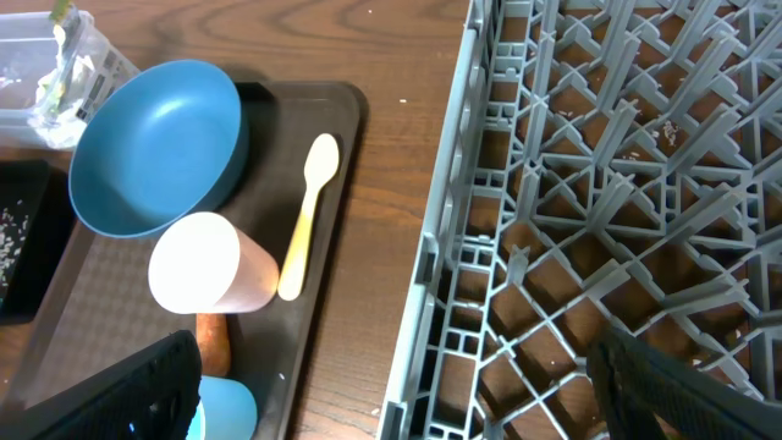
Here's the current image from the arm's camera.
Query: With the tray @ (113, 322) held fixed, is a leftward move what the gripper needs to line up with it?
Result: Yes.
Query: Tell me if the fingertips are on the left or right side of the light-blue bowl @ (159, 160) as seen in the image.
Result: Right.
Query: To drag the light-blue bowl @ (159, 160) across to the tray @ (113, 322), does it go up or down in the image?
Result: Down.
